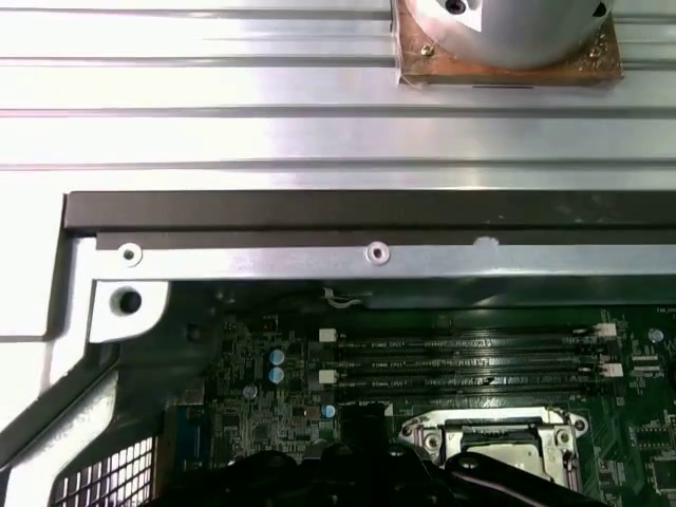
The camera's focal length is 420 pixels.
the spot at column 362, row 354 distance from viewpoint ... 22.6 centimetres
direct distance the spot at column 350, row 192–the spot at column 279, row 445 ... 17.2 centimetres
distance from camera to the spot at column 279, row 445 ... 21.6 centimetres
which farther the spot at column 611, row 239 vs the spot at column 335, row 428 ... the spot at column 335, row 428
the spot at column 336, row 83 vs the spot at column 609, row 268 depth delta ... 20.1 centimetres
